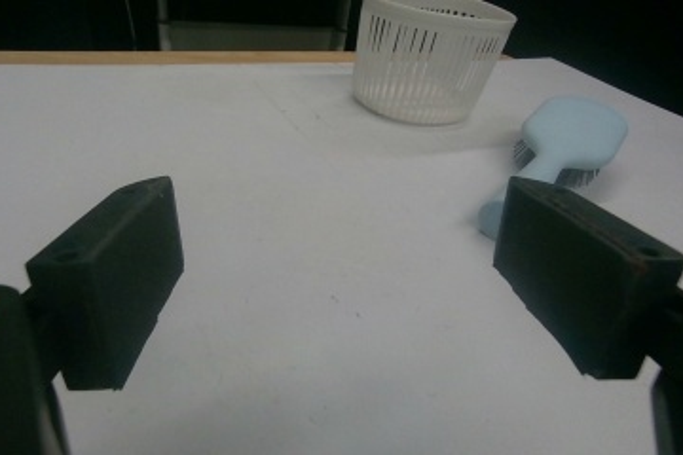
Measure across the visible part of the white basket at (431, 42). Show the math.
Real size ≈ 11.8 cm
Edge pixels: (358, 50), (491, 67)
Size in the image = √((491 − 358)² + (67 − 50)²) = 134 px
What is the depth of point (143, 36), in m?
1.47
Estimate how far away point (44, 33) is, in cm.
131.8
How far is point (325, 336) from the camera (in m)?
0.18
